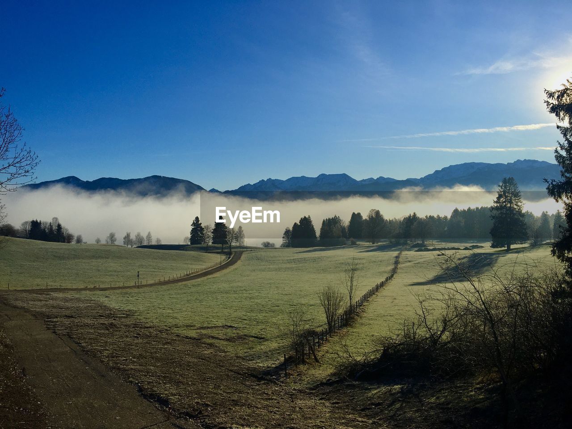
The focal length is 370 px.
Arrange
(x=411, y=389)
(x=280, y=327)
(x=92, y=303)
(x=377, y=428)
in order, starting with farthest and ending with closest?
1. (x=92, y=303)
2. (x=280, y=327)
3. (x=411, y=389)
4. (x=377, y=428)

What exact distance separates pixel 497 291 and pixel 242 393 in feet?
29.9

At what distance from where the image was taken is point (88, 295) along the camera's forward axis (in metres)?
40.7

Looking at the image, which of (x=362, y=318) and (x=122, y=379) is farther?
(x=362, y=318)

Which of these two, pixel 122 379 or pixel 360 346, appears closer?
pixel 122 379

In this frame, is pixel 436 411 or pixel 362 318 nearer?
pixel 436 411

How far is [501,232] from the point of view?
240 ft

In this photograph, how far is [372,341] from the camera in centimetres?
1989

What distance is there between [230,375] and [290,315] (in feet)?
46.6

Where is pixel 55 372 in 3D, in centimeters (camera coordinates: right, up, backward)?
(-881, -602, -1405)

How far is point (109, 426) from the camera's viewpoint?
1012 centimetres

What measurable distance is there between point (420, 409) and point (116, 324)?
807 inches

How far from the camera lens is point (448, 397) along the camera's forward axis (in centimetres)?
1097

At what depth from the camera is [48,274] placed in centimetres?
5906

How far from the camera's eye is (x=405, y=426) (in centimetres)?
1009

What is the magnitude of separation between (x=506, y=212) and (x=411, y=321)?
59990mm

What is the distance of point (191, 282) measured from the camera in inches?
2213

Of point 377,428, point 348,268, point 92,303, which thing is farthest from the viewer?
point 348,268

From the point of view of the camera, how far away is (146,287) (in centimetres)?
5094

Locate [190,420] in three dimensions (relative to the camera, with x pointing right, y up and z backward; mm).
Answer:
(-2792, -6006, -10719)

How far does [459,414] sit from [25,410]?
12237mm

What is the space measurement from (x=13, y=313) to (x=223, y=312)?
15.0 metres

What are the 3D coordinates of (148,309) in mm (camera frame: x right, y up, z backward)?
(-11971, -8273, -32062)
